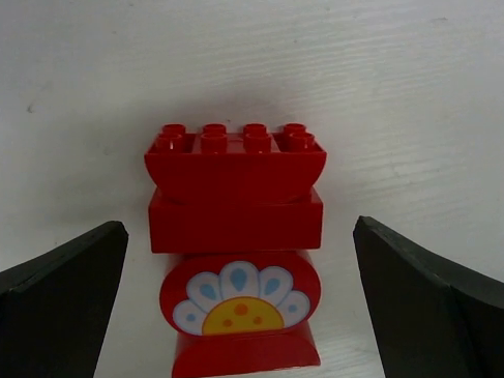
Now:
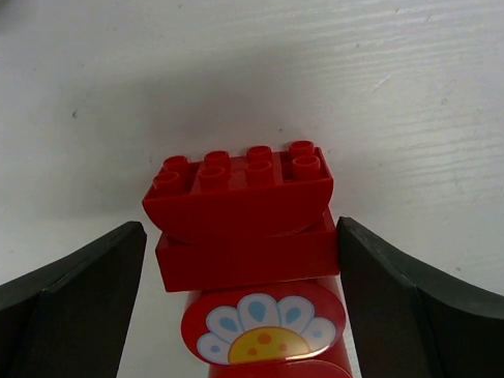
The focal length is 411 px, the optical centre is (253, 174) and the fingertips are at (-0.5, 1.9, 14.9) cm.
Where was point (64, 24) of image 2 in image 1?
[20, 22]
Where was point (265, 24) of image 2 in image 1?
[212, 21]
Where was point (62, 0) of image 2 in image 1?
[18, 0]
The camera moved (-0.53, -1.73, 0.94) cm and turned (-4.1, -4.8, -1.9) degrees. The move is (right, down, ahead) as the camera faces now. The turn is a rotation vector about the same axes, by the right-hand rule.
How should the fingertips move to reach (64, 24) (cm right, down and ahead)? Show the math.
Same point in image 1: (20, 22)
Lens distortion: small
Without the rotation = (20, 22) rotated by (4.1, 4.8, 1.9) degrees = (63, -12)
Parallax in y = -12 − 24 = -36 px
Pixels from centre = -12 − 174 = -186 px
Depth = (focal length × move down − pixels from centre × move ahead) / parallax = (411 × (-1.73) − (-186) × 0.94) / (-36) = (-711.03 − (-174.84)) / (-36) = -536.19 / (-36) = 14.9 cm
Right of the camera = (x − centre x) × depth / focal length = (64 − 253) × 14.9 / 411 = -6.9 cm
Down from the camera = (y − centre y) × depth / focal length = (24 − 174) × 14.9 / 411 = -5.4 cm
From the fingertips = (right, down, depth) − fingertips = (-6.9, -5.4, 14.9) − (-0.5, 1.9, 14.9) = (-6.4, -7.3, 0.0) cm
Would the fingertips close on that exact spot? no
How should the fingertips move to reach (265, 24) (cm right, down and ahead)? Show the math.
Same point in image 1: (212, 21)
Lens distortion: small
Without the rotation = (212, 21) rotated by (4.1, 4.8, 1.9) degrees = (252, -13)
Parallax in y = -13 − 24 = -37 px
Pixels from centre = -13 − 174 = -187 px
Depth = (focal length × move down − pixels from centre × move ahead) / parallax = (411 × (-1.73) − (-187) × 0.94) / (-37) = (-711.03 − (-175.78)) / (-37) = -535.25 / (-37) = 14.5 cm
Right of the camera = (x − centre x) × depth / focal length = (265 − 253) × 14.5 / 411 = 0.4 cm
Down from the camera = (y − centre y) × depth / focal length = (24 − 174) × 14.5 / 411 = -5.3 cm
From the fingertips = (right, down, depth) − fingertips = (0.4, -5.3, 14.5) − (-0.5, 1.9, 14.9) = (0.9, -7.2, -0.4) cm
Would the fingertips close on that exact spot? no
